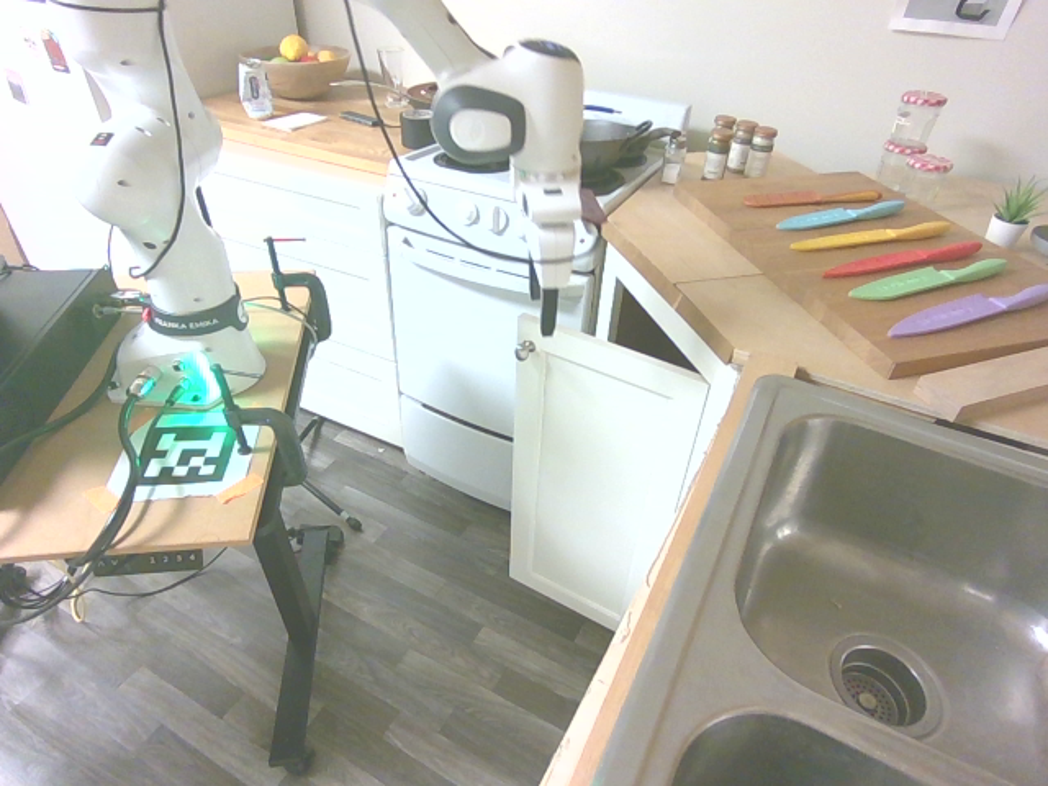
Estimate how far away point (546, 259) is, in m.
0.77
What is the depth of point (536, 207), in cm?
75.9
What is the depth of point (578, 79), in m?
0.71
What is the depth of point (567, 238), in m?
0.77
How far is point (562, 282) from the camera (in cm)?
79.2
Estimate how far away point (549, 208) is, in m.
0.76
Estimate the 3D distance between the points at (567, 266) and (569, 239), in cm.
3.1
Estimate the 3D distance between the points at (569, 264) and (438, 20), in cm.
32.8
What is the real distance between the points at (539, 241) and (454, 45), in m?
0.27
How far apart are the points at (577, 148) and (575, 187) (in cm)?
4.5
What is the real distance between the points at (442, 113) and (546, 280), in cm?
22.2
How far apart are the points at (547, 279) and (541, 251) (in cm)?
3.6
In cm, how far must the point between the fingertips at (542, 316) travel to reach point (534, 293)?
4.4
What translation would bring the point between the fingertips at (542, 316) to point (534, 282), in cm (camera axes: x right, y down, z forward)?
-1.2, -5.2, 0.9
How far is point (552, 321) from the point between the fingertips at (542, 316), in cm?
5.6
